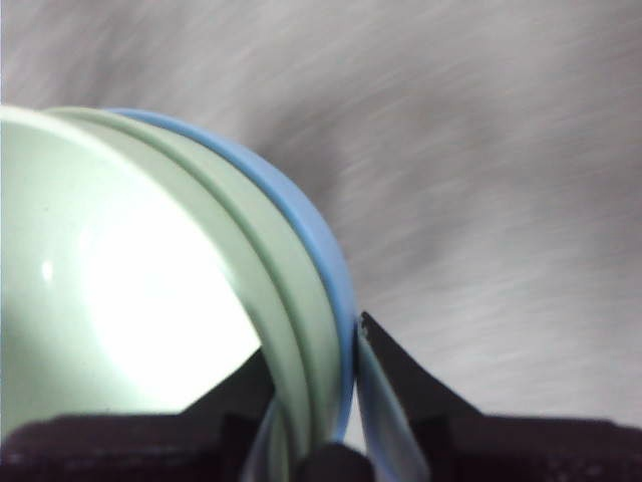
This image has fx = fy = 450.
Question: How much farther from the camera is the surface at (x=290, y=163) than the surface at (x=599, y=44) (m)?
Answer: Approximately 0.053 meters.

Question: From the camera, how far is the surface at (x=200, y=37) (m)?
Answer: Depth: 0.277 meters.

Question: Depth check: which is nearer the camera, the surface at (x=292, y=451) or the surface at (x=472, y=62)?
Answer: The surface at (x=292, y=451).

Question: From where the camera sits, does the surface at (x=562, y=434) lie nearer than the surface at (x=530, y=295)?
Answer: Yes.

